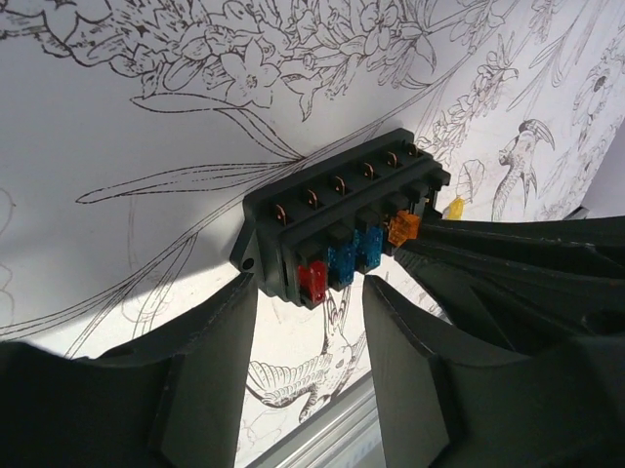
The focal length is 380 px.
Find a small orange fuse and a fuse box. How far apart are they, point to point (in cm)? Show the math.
Small orange fuse: pixel (404, 224), depth ≈ 16.0 cm
Fuse box: pixel (322, 224), depth ≈ 14.5 cm
Difference across the image ≈ 3.5 cm
Depth difference = 16.0 - 14.5 = 1.5 cm
Total distance = √(difference across the image² + depth difference²) = √(3.5² + 1.5²) = 3.8 cm
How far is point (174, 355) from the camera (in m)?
0.071
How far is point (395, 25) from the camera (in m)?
0.156
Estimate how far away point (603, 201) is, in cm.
59.3
